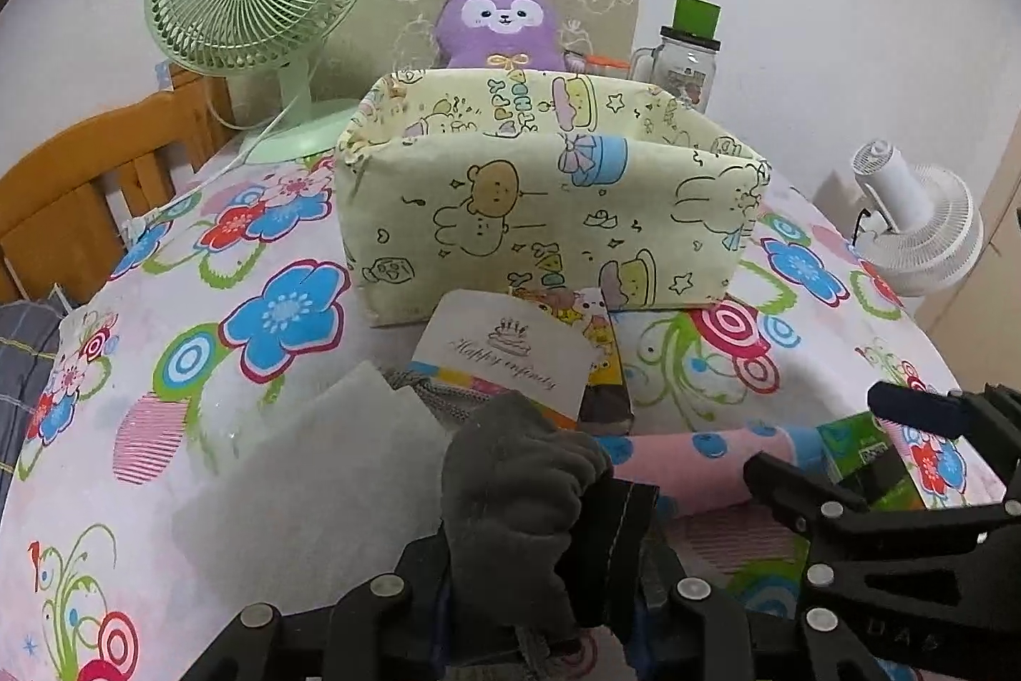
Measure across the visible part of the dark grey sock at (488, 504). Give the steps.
Real span ≈ 2.9 cm
Edges: (442, 494), (573, 523)
Apparent span = √((573 - 442)² + (523 - 494)²) = 134 px
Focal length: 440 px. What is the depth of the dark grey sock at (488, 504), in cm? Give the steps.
Depth = focal length × real span / apparent span = 440 × 2.9 / 134 = 9.5 cm
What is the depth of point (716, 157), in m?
0.163
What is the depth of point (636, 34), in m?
0.448
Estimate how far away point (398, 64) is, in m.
0.445
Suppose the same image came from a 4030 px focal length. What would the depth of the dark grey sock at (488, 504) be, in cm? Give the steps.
Depth = focal length × real span / apparent span = 4030 × 2.9 / 134 = 87.2 cm
